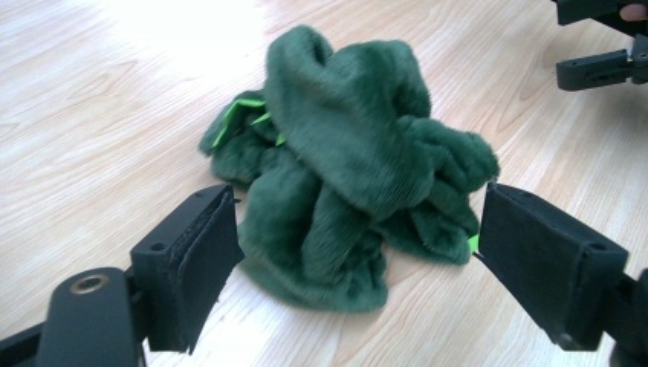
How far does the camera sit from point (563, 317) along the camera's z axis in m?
0.069

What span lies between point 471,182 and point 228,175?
0.466 ft

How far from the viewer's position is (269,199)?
0.165m

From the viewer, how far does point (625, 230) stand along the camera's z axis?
0.237m

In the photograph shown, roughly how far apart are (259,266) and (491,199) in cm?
14.0

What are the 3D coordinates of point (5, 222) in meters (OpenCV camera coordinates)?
(-0.202, 0.024, 0.209)

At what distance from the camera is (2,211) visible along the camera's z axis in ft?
0.695

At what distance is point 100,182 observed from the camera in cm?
22.7

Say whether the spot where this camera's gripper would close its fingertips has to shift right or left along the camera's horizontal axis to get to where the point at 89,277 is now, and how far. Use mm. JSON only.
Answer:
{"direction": "left", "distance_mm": 55}

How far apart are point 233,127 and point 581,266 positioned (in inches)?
7.24

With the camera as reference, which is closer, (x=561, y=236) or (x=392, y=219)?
(x=561, y=236)

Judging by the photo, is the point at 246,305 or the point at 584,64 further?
the point at 584,64

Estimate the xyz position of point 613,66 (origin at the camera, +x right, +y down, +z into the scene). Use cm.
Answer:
(20.1, -8.2, 22.9)

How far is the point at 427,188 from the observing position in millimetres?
145

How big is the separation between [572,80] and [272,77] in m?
0.226

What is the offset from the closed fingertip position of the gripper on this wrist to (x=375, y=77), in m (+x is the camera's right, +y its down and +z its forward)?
(0.011, -0.052, 0.024)

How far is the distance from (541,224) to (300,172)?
0.112 meters

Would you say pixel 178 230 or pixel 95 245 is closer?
pixel 178 230

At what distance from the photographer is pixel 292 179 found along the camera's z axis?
0.167 meters

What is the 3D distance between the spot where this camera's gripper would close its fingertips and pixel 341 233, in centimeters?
4.2

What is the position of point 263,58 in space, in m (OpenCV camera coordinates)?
(-0.055, -0.113, 0.298)

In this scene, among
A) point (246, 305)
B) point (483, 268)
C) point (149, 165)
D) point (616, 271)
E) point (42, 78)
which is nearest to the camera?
point (616, 271)

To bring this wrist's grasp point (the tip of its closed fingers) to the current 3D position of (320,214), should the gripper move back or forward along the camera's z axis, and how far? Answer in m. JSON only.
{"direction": "forward", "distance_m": 0.040}

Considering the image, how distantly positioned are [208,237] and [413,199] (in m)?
0.093

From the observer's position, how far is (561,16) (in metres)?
0.300

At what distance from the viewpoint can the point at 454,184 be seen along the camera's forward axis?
18.0cm

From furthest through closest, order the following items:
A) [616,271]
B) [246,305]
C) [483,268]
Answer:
[483,268]
[246,305]
[616,271]
